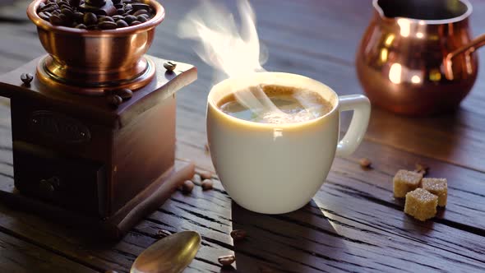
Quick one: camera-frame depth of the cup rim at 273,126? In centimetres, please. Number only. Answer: 64.4
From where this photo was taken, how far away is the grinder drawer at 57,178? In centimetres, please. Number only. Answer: 66.7
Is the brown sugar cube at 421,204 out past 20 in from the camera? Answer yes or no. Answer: yes
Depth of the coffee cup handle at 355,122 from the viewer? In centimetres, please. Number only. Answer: 70.8
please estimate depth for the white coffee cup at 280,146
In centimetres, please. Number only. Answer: 64.9
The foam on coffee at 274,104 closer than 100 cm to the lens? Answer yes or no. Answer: yes
